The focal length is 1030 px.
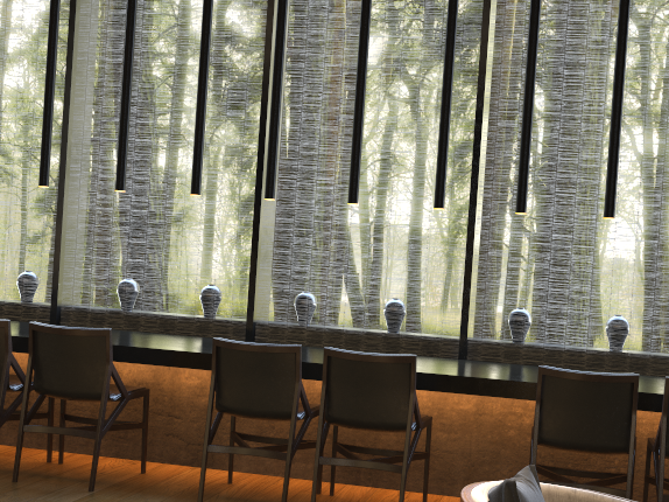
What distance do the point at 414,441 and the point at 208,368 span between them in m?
1.28

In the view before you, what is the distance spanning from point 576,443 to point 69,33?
4848 millimetres

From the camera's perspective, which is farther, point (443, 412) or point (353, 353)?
point (443, 412)

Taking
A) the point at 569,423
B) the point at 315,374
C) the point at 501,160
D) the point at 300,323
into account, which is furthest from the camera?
the point at 501,160

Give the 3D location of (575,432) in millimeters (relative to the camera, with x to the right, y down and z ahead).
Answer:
(1127, 849, 4765)

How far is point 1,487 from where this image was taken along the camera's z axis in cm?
521

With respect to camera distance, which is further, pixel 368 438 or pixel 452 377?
pixel 368 438

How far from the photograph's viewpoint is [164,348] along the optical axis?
5.77 meters

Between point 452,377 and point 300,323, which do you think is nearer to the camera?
point 452,377

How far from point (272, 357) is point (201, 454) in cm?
122

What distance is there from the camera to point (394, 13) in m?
20.4

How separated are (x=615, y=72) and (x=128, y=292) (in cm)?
384

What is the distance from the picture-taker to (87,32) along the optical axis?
25.6 feet

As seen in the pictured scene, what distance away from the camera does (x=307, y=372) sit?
5503 millimetres

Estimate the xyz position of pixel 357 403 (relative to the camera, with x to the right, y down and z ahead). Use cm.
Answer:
(11, 74, 501)

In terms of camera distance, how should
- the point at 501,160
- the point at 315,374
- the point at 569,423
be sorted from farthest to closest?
the point at 501,160 > the point at 315,374 > the point at 569,423

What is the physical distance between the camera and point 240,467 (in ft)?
19.5

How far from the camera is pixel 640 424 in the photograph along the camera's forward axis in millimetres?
5393

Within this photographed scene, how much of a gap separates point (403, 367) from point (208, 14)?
2.49 metres

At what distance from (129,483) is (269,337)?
198 centimetres

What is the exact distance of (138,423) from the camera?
5.69 meters

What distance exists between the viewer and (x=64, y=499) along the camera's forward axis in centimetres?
504

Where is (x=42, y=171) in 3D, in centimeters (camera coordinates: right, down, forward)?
(-176, -48, 631)
